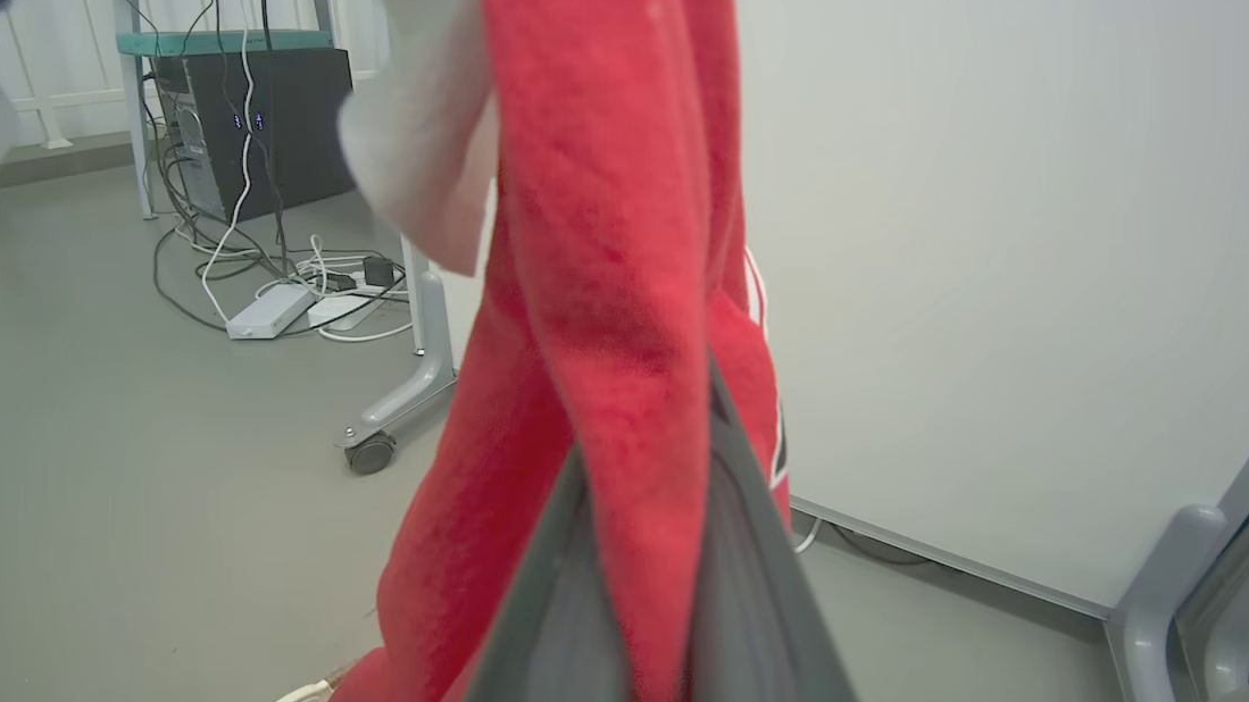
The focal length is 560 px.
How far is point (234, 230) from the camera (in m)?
1.55
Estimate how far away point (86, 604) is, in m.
0.58
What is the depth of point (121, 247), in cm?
143.1
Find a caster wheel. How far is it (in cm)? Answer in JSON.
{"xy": [369, 456], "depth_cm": 78.3}
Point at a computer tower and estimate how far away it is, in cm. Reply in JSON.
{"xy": [304, 75], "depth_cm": 173.6}
